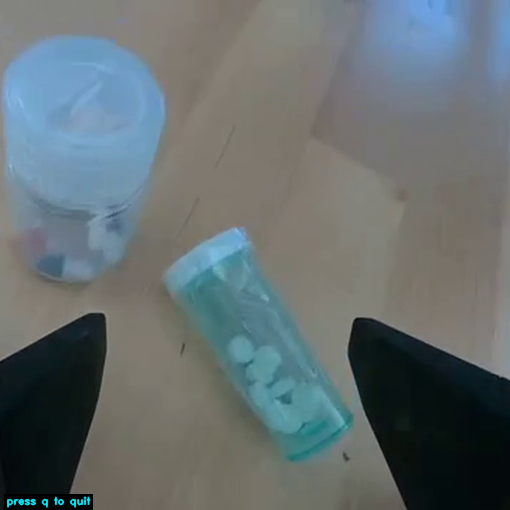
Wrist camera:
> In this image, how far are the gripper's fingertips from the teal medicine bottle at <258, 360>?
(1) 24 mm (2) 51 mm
1
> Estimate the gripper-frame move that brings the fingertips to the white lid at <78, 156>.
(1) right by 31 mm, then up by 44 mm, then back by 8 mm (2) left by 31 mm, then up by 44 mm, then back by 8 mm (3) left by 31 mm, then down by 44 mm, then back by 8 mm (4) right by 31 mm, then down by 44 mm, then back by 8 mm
2
